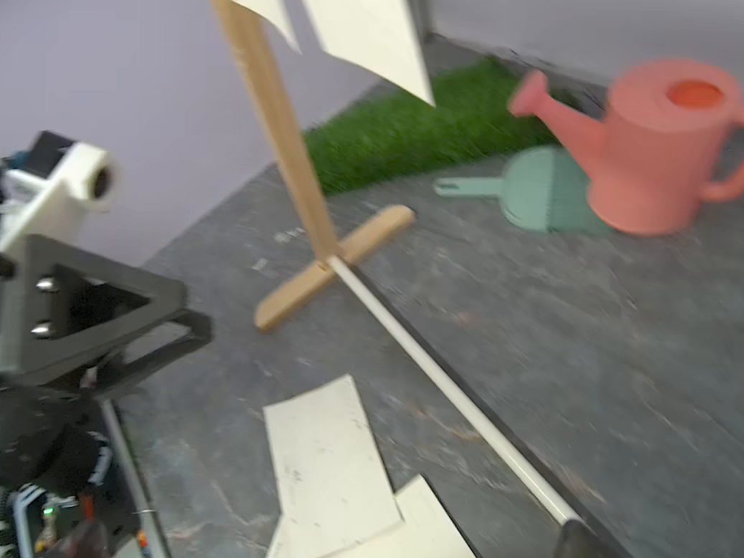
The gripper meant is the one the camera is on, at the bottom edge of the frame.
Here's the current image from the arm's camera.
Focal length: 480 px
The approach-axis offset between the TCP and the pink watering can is 347 millimetres.
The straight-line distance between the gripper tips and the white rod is 324 millimetres.
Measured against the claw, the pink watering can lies right.
